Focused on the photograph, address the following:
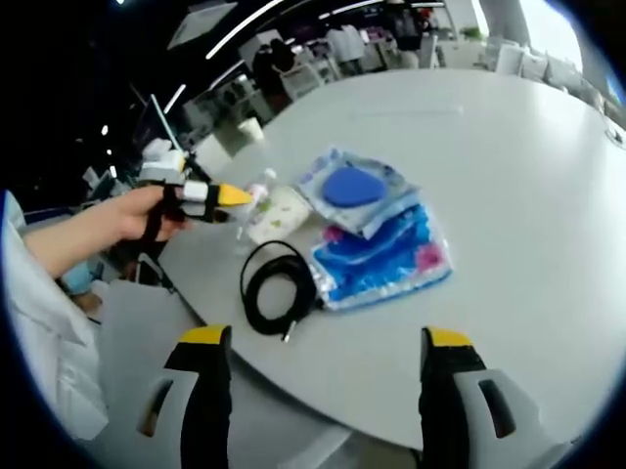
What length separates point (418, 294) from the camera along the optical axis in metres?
0.181

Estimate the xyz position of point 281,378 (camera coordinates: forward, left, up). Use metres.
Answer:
(0.181, 0.044, -0.150)

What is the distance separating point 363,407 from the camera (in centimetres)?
13.7

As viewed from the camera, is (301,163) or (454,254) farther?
(301,163)

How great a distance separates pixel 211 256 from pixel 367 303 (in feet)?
1.026

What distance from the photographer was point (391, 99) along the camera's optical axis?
48.5 centimetres

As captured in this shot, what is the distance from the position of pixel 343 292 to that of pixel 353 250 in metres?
0.046

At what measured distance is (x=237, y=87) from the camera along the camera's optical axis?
352.1 cm

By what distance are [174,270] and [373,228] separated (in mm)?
471

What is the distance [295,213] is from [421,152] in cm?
23.1

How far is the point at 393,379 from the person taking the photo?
0.143 m

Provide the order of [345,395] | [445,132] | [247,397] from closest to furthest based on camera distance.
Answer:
[345,395] → [247,397] → [445,132]

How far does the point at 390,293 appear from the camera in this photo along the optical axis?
18.8cm

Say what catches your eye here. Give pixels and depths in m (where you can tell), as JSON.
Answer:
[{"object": "coiled black cable", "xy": [279, 288]}, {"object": "bottle", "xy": [257, 191], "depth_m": 0.328}, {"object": "cup", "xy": [277, 213], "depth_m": 0.259}, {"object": "blue packets", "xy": [377, 244], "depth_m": 0.206}, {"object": "table", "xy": [528, 166]}, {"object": "grey chair", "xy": [137, 332]}]

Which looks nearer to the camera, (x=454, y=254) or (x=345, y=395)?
(x=345, y=395)

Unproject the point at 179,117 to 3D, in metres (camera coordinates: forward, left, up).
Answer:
(3.380, 3.372, 2.848)

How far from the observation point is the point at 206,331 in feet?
0.288

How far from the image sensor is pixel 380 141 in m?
0.363
